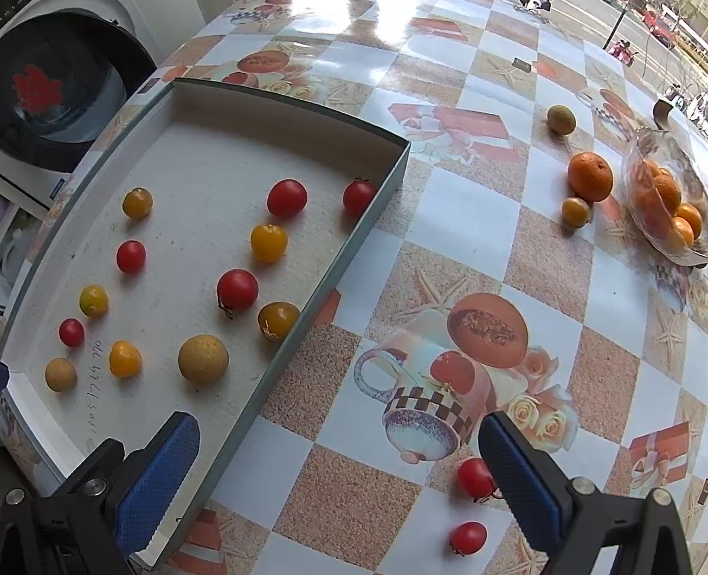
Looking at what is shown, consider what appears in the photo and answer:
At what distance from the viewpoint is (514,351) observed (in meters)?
0.178

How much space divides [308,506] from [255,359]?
0.089 metres

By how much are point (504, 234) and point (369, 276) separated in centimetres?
9.4

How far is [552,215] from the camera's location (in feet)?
0.672

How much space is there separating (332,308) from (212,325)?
7.1 cm

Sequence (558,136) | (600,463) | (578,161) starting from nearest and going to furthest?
(600,463)
(578,161)
(558,136)

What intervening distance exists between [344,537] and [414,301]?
142 millimetres

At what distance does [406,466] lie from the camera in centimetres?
16.1

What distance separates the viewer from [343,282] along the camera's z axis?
0.191 metres

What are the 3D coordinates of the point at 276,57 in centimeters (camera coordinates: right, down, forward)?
(-7.0, -22.5, 26.0)

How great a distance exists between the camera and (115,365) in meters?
0.155

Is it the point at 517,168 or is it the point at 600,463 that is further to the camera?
the point at 517,168

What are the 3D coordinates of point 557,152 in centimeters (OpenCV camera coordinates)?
(16.8, -11.6, 22.3)

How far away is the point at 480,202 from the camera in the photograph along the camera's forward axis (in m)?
0.207

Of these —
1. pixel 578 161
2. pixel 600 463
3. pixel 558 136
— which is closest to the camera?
pixel 600 463

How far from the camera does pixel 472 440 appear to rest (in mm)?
164

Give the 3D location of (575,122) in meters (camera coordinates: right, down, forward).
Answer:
(0.188, -0.145, 0.212)

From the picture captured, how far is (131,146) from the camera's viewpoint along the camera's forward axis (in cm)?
21.0

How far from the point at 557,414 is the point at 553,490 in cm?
13.1

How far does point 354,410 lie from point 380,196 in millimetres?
116

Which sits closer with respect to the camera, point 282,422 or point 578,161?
point 282,422

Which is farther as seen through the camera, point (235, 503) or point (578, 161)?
point (578, 161)

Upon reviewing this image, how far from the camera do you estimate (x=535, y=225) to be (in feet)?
0.664
